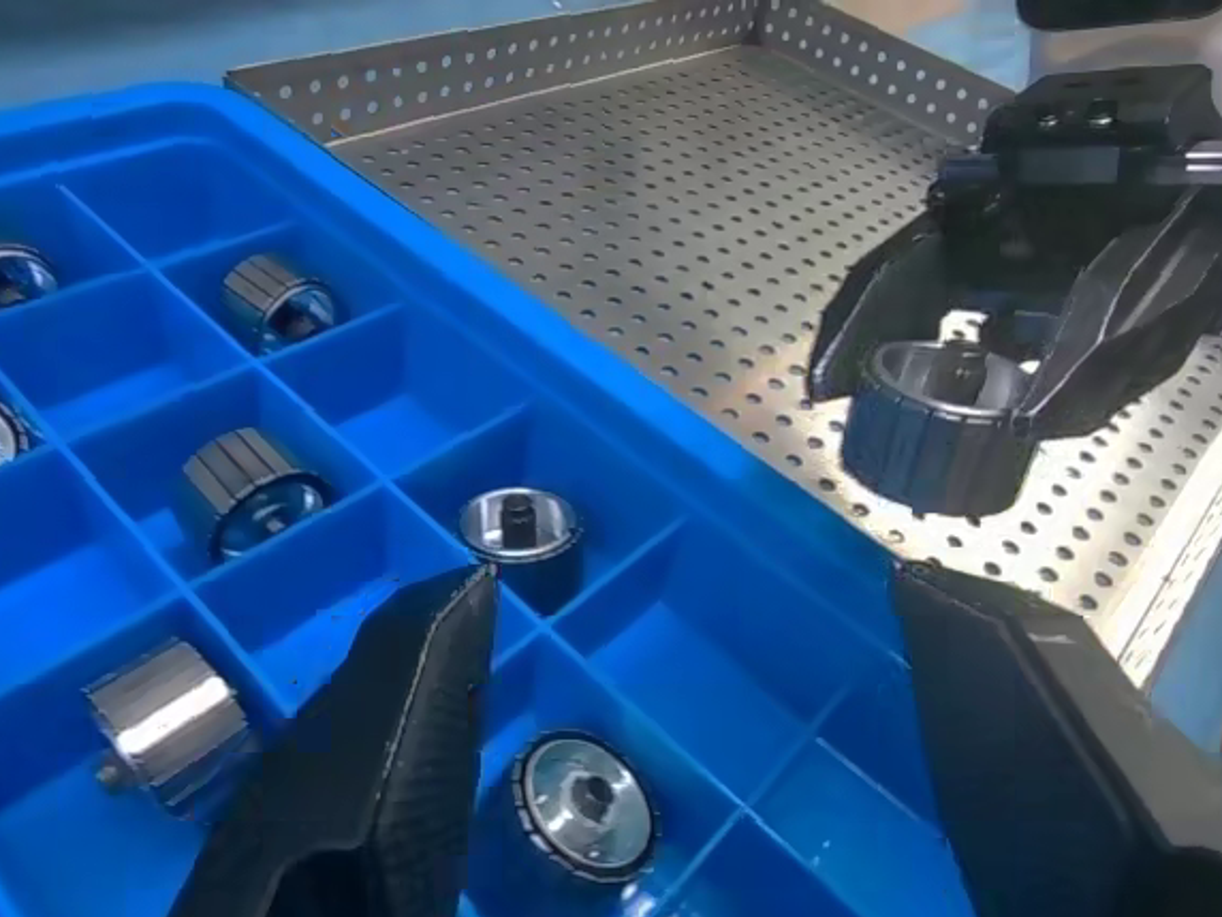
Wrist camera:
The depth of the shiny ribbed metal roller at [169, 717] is 6.1 inches.
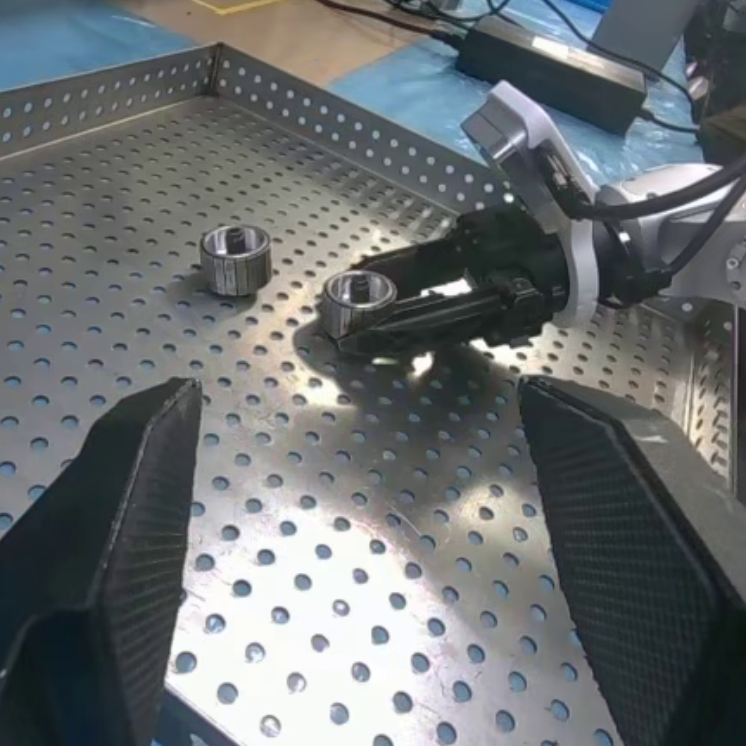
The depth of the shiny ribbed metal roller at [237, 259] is 12.3 inches.
